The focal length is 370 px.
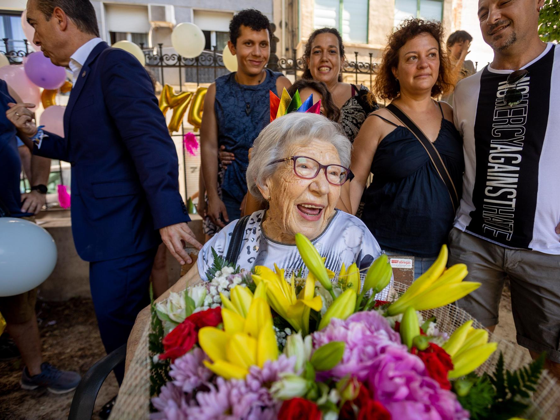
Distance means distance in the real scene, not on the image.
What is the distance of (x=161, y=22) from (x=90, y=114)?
1103cm

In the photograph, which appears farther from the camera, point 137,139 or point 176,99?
point 176,99

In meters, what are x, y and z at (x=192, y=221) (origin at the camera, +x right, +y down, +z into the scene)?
(-0.97, 0.13, 4.21)

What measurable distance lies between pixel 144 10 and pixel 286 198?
1266 centimetres

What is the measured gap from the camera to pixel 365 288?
82cm

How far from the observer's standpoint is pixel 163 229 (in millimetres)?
1923

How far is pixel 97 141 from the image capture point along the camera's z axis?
2.07m

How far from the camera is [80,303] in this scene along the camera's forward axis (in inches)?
162

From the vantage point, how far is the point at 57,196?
7009mm

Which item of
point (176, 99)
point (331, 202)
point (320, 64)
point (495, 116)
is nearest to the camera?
point (331, 202)

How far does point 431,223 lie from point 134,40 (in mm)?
12734

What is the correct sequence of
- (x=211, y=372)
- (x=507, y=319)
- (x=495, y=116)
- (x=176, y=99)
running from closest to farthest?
(x=211, y=372)
(x=495, y=116)
(x=507, y=319)
(x=176, y=99)

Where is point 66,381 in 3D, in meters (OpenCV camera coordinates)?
(-1.54, 1.23, 2.76)

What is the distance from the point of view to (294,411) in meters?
0.52

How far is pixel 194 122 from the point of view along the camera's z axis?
15.0 feet

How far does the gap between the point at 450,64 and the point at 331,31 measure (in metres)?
0.95

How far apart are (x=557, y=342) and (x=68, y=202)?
19.7ft

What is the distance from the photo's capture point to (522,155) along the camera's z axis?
5.72 ft

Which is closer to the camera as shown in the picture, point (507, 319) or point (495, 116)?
point (495, 116)

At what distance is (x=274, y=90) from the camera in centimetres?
285

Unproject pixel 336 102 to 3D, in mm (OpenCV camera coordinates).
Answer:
(387, -737, 2551)

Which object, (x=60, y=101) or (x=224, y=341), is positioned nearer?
(x=224, y=341)

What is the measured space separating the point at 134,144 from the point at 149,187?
25 centimetres
